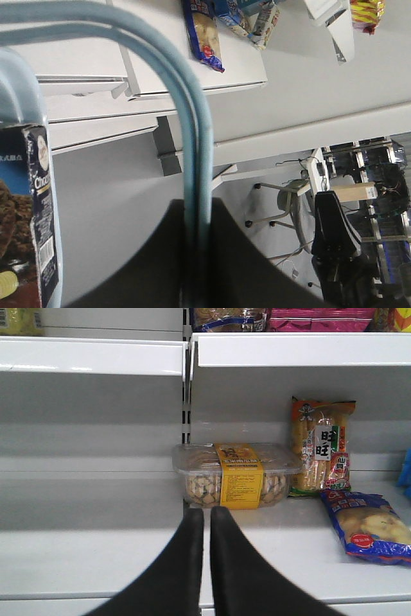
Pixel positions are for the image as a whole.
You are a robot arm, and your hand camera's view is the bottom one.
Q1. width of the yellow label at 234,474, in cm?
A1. About 7.3 cm, judging by the image.

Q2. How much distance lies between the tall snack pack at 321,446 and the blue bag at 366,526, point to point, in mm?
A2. Roughly 199 mm in a straight line.

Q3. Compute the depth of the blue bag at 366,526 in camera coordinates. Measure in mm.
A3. Approximately 490 mm.

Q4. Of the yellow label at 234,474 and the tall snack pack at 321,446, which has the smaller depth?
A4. The yellow label is closer.

